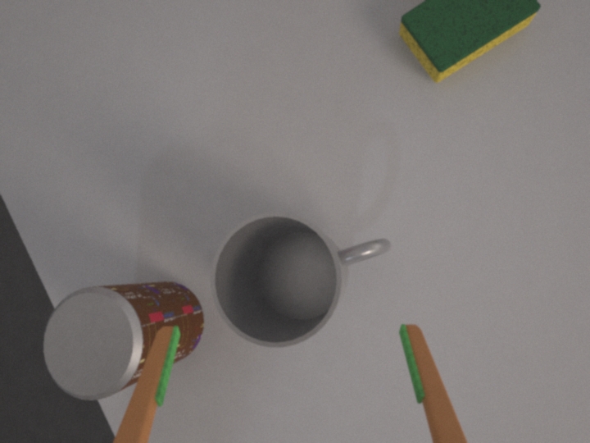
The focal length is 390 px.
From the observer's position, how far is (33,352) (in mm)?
1403

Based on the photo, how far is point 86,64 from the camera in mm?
413

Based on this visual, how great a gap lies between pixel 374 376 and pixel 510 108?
257mm

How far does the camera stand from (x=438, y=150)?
34.0 centimetres

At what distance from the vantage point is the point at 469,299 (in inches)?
12.67

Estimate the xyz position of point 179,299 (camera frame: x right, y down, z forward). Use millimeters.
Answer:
(-97, 65, 324)

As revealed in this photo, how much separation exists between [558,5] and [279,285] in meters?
0.346

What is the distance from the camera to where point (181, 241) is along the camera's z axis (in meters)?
0.371

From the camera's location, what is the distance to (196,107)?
385 mm

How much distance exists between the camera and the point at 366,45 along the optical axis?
36.3 cm

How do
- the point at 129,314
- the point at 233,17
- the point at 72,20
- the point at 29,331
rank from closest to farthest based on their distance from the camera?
the point at 129,314, the point at 233,17, the point at 72,20, the point at 29,331

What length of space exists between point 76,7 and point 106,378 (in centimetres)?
39.5

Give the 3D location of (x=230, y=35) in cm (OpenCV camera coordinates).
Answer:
(-6.4, -18.6, 38.8)

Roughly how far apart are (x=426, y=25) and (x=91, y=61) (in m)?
0.339

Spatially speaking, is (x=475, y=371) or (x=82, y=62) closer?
(x=475, y=371)

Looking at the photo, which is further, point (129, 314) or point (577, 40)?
point (577, 40)

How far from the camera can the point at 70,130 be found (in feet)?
1.333
